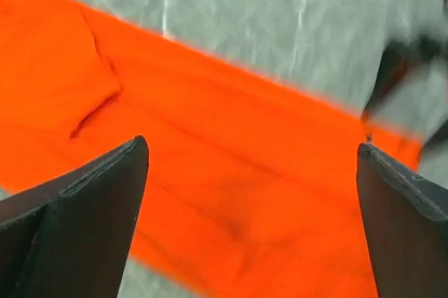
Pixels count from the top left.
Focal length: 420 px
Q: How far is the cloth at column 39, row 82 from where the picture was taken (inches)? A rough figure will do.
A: 18
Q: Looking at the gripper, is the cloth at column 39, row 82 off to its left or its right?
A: left
